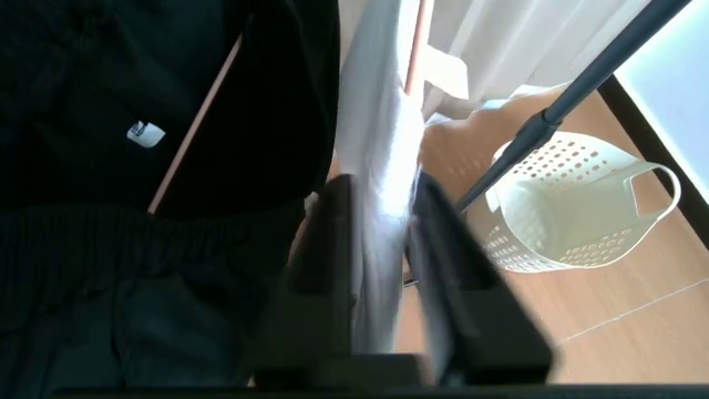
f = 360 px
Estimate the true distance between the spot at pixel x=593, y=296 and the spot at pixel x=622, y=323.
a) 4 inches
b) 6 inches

a

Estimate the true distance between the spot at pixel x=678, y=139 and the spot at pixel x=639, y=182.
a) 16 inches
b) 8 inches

b

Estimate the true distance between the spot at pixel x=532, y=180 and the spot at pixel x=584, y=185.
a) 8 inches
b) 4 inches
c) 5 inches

c

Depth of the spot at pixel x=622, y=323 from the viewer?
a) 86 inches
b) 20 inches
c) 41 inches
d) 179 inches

c

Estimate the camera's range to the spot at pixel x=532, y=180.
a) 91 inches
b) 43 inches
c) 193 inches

b

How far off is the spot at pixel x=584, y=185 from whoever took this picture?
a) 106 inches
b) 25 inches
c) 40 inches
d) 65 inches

c

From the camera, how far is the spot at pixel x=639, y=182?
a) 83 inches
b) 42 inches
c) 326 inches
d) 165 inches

b

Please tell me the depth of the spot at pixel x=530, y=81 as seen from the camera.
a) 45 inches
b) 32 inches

a

